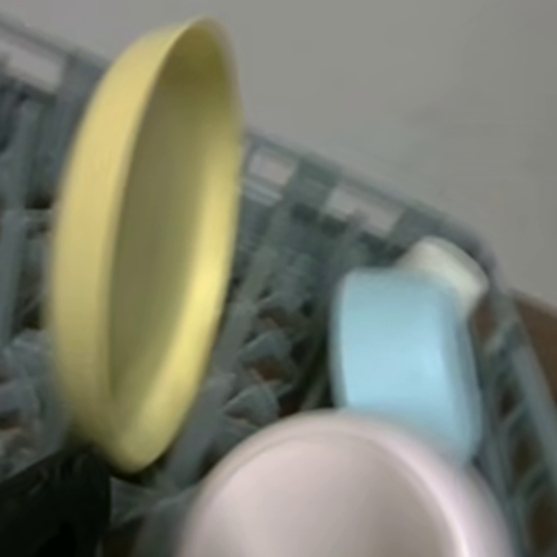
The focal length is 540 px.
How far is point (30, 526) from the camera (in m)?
0.073
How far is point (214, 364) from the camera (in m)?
0.263
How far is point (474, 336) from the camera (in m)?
0.375
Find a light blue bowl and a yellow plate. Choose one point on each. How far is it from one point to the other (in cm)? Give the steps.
Light blue bowl: at (402, 359), depth ≈ 23.9 cm
Yellow plate: at (147, 207), depth ≈ 24.2 cm
Difference in the image plane ≈ 13.2 cm
Depth difference = 24.2 - 23.9 = 0.3 cm
Total distance = sqrt(difference in the image plane^2 + depth difference^2) = sqrt(13.2^2 + 0.3^2) = 13.2 cm
